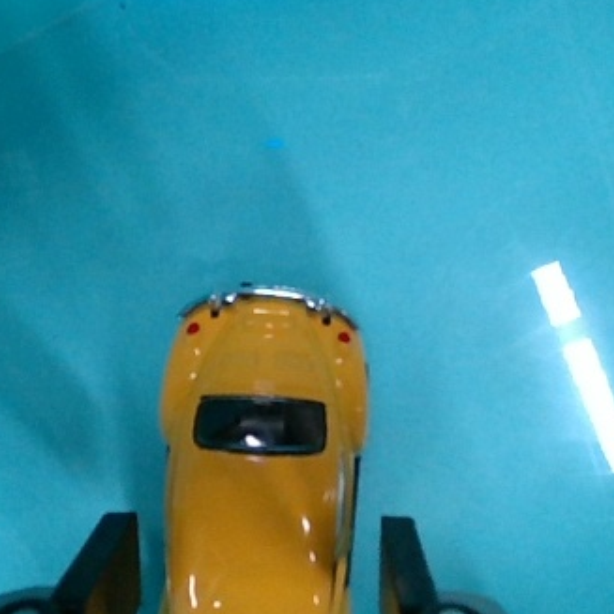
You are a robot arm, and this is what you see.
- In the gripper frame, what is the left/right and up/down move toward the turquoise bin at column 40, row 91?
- left 49 mm, then up 103 mm
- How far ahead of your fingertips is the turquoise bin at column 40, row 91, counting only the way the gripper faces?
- about 8 mm
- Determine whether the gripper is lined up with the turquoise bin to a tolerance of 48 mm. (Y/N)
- N
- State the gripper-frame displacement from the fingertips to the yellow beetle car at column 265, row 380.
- right 2 mm, then up 44 mm, then back 14 mm
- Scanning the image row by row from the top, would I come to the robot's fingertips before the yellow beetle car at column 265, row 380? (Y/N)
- N
